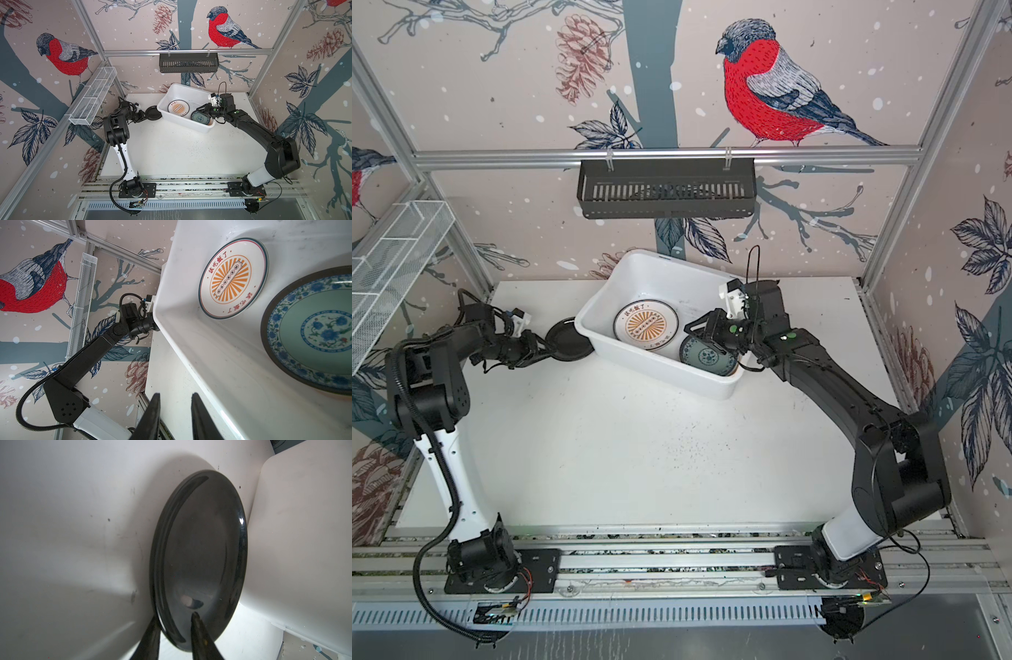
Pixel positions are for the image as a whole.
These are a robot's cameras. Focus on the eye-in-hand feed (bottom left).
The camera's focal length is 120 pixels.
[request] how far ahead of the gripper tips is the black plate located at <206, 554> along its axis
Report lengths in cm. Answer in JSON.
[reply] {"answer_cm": 3.9}
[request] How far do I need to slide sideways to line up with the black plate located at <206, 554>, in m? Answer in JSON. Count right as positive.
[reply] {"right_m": 0.030}
